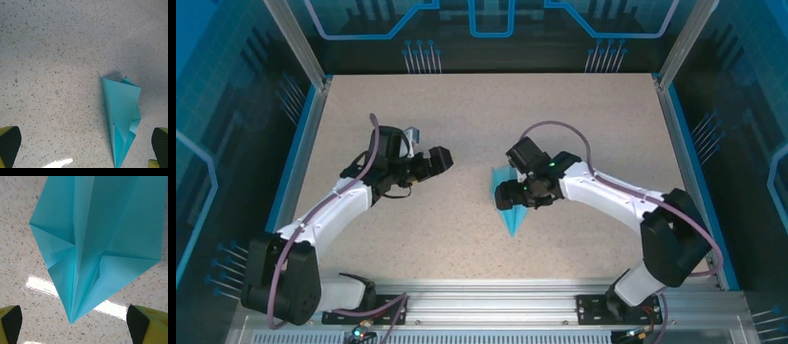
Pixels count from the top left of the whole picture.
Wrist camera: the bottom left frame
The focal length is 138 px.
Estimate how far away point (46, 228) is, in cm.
13.2
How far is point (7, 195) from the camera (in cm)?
17.4
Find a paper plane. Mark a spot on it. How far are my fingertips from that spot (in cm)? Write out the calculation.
Where the fingertips would meet: pixel (74, 312), depth ~ 9.3 cm
Paper plane: pixel (99, 235), depth ~ 13.2 cm
Ahead = object depth - fingertip depth = 13.2 - 9.3 = 3.9 cm
Right of the fingertips ~ 2.5 cm
Down from the fingertips ~ -5.9 cm
Straight-line distance = sqrt(ahead**2 + right**2 + down**2) = sqrt(3.9**2 + 2.5**2 + (-5.9)**2) = 7.5 cm
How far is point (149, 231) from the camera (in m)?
0.130
